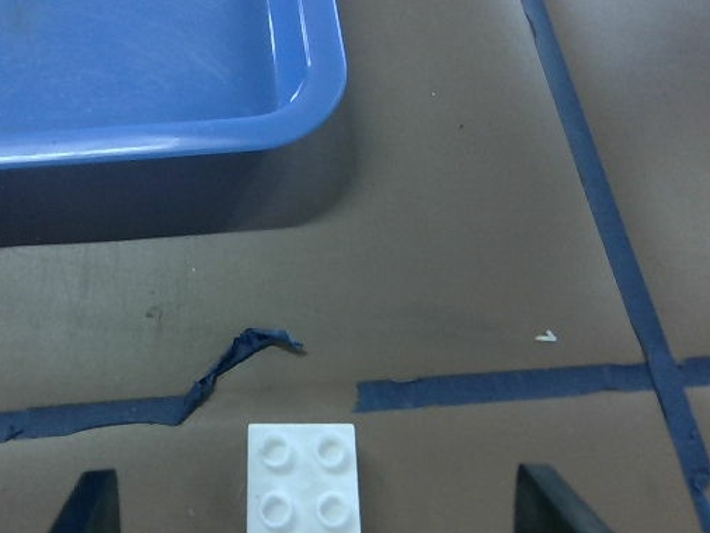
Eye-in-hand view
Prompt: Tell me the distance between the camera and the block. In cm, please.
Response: approx. 18.4 cm

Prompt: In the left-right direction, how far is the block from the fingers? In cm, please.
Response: left: 0.2 cm

